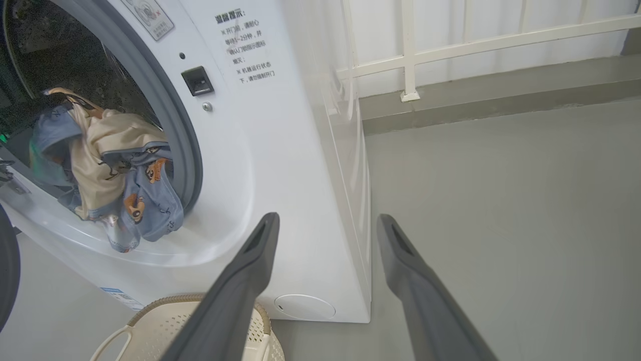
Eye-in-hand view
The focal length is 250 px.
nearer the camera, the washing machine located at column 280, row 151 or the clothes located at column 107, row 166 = the washing machine
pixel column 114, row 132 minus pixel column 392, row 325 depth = -5.8 inches
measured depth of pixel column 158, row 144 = 11.5 inches
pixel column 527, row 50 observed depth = 34.2 inches
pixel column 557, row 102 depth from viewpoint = 30.1 inches
